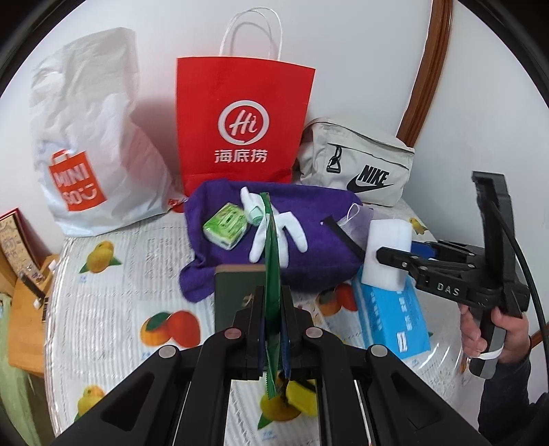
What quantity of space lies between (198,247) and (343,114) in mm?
518

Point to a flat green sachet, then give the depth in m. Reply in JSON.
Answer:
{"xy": [271, 274], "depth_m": 0.103}

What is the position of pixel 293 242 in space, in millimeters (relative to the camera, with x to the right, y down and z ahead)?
(39, 7, 357)

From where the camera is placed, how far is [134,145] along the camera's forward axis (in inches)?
9.21

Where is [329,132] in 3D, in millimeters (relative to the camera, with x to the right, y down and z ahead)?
(131, -235, 413)

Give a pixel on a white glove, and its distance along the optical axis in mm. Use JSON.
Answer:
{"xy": [294, 230], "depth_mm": 346}

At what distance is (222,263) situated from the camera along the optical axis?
0.308 m

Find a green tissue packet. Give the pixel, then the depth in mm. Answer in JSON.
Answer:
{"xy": [225, 230], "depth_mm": 320}

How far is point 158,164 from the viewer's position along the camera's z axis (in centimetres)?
30.8

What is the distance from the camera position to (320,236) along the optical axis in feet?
1.259

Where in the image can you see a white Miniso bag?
(89, 154)

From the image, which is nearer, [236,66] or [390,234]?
[390,234]

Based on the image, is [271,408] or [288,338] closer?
[288,338]

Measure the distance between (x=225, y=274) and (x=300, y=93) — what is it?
0.312 metres

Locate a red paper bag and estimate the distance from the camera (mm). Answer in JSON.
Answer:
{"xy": [244, 124], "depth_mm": 315}

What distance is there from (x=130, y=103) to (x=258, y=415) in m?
0.417

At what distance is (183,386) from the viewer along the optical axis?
5.4 cm

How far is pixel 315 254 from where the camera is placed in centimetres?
35.2

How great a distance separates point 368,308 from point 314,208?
0.236 meters

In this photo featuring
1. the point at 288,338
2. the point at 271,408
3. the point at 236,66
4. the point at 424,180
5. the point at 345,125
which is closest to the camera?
the point at 288,338

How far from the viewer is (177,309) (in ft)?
0.822

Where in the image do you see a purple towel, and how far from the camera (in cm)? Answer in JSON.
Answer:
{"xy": [309, 237], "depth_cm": 37.7}

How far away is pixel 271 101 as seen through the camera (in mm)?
296
